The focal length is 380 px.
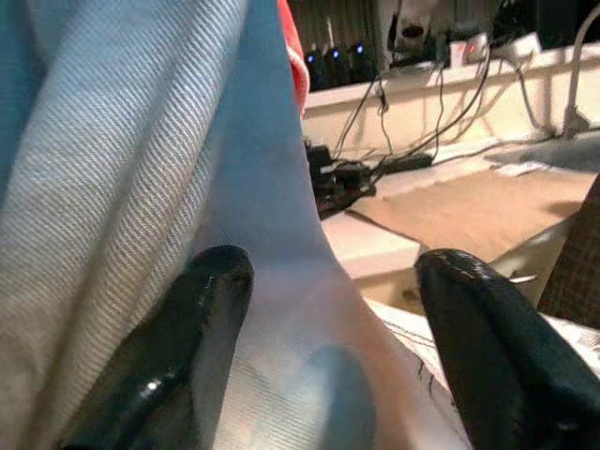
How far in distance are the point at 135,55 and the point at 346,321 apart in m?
0.088

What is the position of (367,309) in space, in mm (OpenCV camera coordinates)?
(20, 27, 120)

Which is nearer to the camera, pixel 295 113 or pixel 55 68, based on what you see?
pixel 55 68

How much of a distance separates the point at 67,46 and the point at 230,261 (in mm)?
54

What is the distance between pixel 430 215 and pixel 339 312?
0.606 meters

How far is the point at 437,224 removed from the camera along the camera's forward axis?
25.16 inches

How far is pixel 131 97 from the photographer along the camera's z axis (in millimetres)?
77

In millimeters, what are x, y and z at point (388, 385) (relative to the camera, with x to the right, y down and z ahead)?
(25, 47, 111)

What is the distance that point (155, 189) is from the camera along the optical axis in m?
0.076

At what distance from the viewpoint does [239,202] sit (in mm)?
110

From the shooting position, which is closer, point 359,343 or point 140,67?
point 140,67

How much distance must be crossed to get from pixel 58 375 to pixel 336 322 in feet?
0.232

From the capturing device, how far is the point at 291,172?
122 mm

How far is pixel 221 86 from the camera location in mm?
85

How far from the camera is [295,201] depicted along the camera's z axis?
122 millimetres

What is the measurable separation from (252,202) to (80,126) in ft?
0.162

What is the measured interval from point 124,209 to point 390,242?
55.4 centimetres

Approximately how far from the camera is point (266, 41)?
10.3 centimetres

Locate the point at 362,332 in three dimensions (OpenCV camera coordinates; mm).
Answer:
(18, 33, 116)

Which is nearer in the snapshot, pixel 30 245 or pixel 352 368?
pixel 30 245

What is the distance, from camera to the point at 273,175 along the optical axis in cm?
11.7
